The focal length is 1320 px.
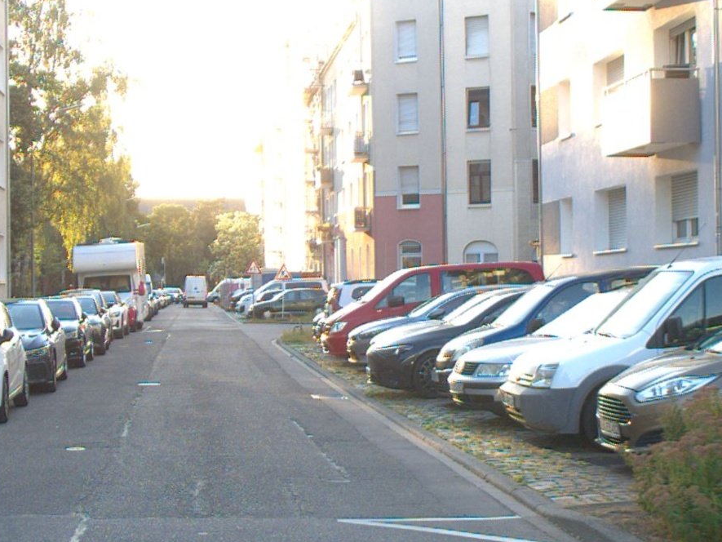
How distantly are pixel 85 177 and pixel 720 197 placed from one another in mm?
41533

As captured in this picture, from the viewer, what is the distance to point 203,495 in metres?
10.5

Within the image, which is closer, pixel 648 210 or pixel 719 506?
pixel 719 506

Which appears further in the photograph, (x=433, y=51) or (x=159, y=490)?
(x=433, y=51)

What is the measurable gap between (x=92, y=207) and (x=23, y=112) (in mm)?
7528

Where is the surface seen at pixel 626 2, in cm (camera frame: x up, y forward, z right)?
(502, 2594, 521)

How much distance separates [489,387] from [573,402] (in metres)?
2.03

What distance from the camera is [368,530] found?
8965 millimetres

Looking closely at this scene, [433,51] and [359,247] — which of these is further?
[359,247]

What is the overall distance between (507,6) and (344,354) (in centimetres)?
4035

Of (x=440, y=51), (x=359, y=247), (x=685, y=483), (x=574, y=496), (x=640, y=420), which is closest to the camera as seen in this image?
(x=685, y=483)

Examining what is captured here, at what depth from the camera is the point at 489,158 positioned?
64.2 m

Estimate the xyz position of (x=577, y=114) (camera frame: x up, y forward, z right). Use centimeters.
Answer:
(358, 3176, 519)

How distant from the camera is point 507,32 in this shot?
63.9 meters

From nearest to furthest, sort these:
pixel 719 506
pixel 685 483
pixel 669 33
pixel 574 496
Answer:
pixel 719 506
pixel 685 483
pixel 574 496
pixel 669 33

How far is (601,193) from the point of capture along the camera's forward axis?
30.4 meters

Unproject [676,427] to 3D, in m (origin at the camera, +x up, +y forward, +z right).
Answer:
(-0.98, 8.75, 2.09)

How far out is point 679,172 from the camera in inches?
1007

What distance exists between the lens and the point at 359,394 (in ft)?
67.5

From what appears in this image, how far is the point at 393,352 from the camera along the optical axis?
1940 centimetres

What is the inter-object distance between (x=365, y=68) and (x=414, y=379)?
52401 mm

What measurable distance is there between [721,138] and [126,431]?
12.5 metres

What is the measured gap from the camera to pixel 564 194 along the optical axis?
3301 cm
